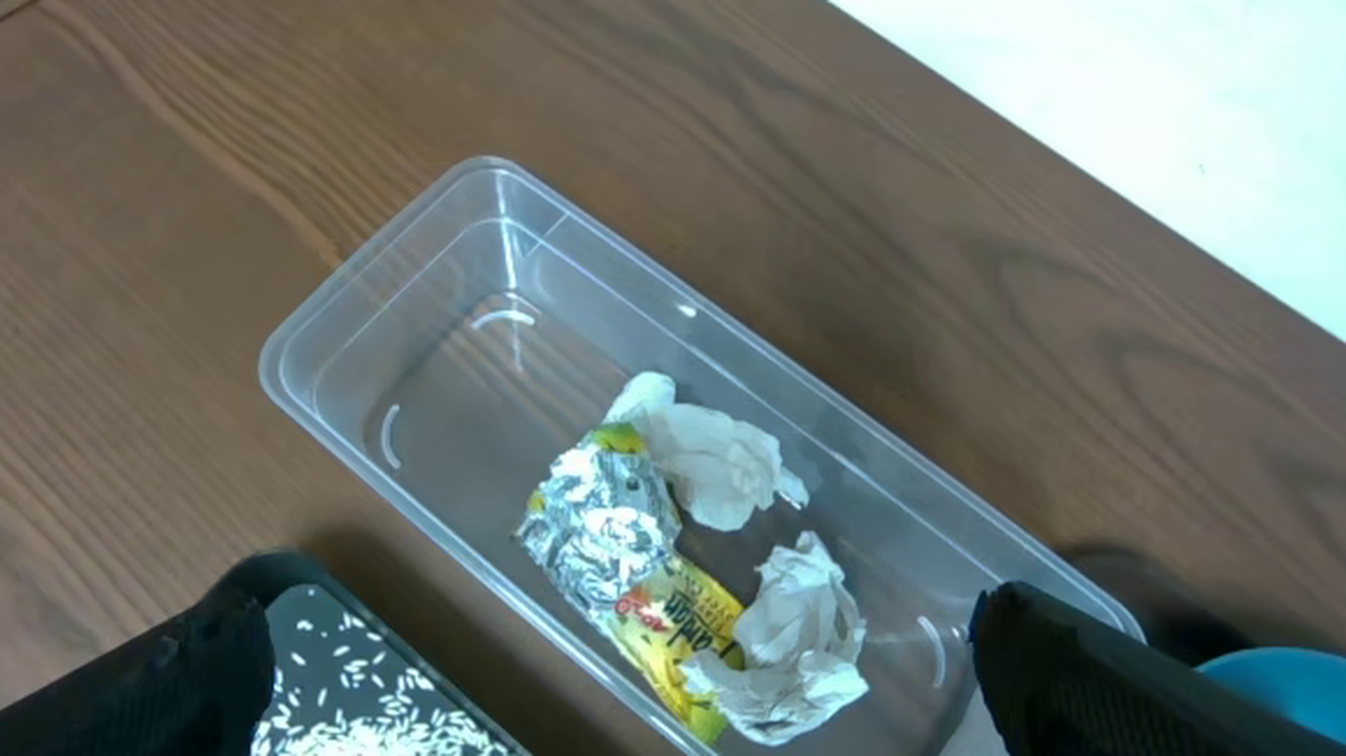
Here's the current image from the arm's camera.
Question: I'm about to grab the crinkled foil wrapper. How wide is it? [cm] Just the number.
Answer: 6.6

Question: What is the distance between the crinkled foil wrapper at (599,529) and the paper wad at (801,629), measured point to point? [cm] Just the number.
Answer: 9.5

Question: In this picture, how far from the camera is the crinkled foil wrapper? [cm] Just the number.
Answer: 31.5

Question: Compute the depth of the paper wad at (801,629) in camera coordinates. [cm] Just the number.
Answer: 31.7

